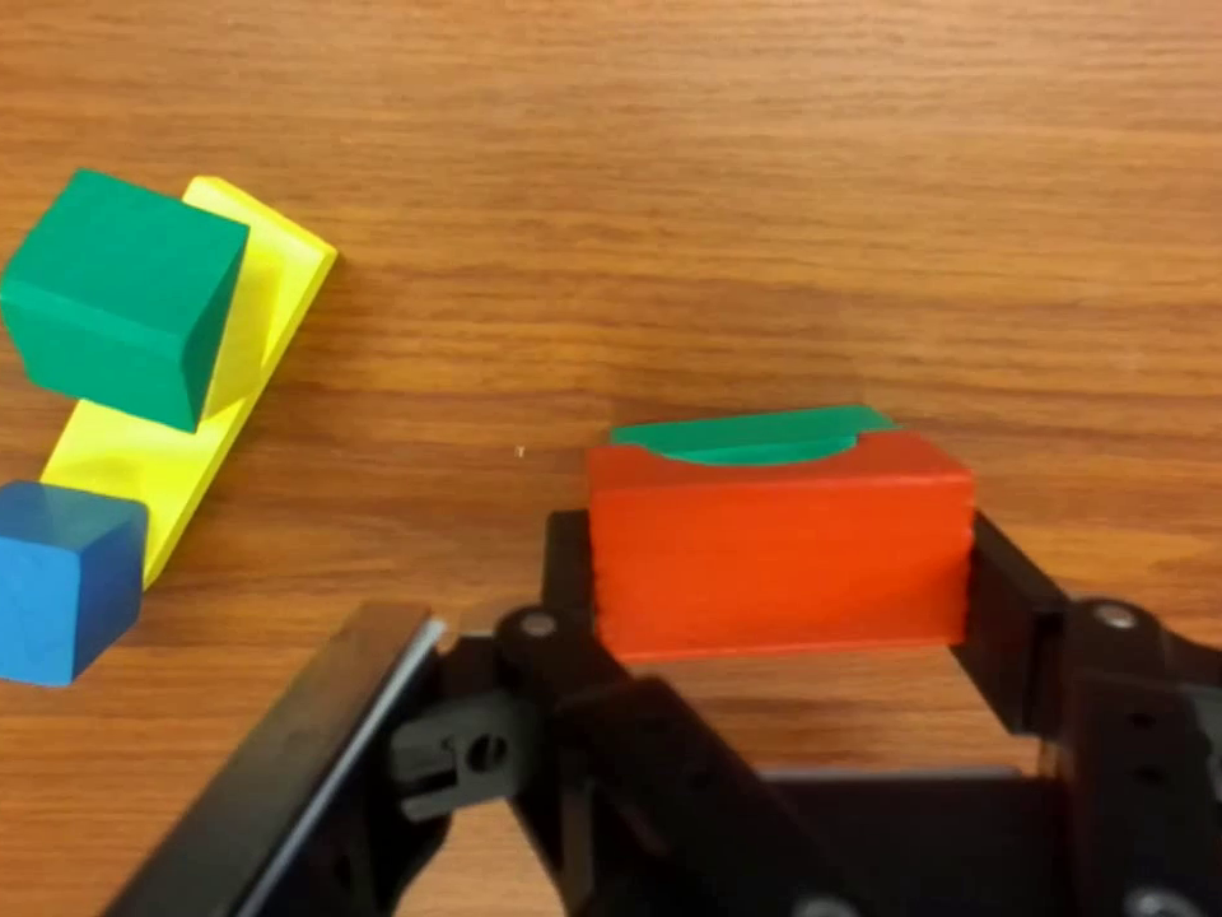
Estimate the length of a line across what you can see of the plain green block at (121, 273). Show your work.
True span ≈ 3.7 cm
Edges: (85, 398), (147, 190)
Span in pixels = √((147 − 85)² + (398 − 190)²) = 217 px
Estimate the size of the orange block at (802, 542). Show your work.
True span ≈ 6.0 cm
Edges: (593, 554), (972, 534)
Span in pixels = √((972 − 593)² + (554 − 534)²) = 380 px
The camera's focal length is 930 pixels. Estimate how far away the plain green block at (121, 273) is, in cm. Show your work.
Distance = focal length × true span ÷ span in pixels = 930 × 3.7 ÷ 217 = 15.9 cm
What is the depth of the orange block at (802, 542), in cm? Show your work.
Distance = focal length × true span ÷ span in pixels = 930 × 6.0 ÷ 380 = 14.7 cm
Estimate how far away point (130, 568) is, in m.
0.198
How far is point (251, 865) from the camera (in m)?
0.081
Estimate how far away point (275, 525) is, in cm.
21.8
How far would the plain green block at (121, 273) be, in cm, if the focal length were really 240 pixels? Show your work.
Distance = focal length × true span ÷ span in pixels = 240 × 3.7 ÷ 217 = 4.1 cm
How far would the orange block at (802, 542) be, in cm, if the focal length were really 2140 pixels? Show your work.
Distance = focal length × true span ÷ span in pixels = 2140 × 6.0 ÷ 380 = 33.8 cm
